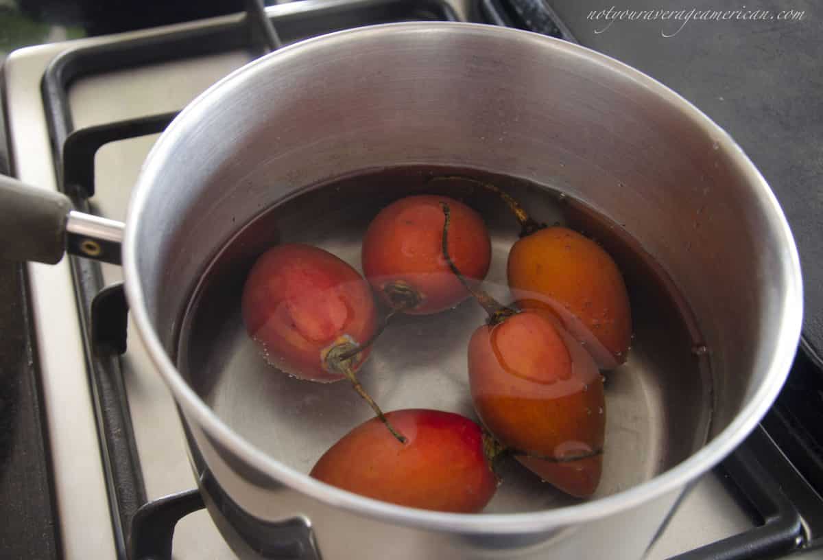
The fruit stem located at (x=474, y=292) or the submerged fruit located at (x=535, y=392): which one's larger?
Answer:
The submerged fruit.
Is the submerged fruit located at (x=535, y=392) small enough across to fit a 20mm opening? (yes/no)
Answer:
No.
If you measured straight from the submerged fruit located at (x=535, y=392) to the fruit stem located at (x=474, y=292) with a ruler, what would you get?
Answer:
68mm.
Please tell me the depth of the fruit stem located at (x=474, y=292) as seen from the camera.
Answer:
432mm.
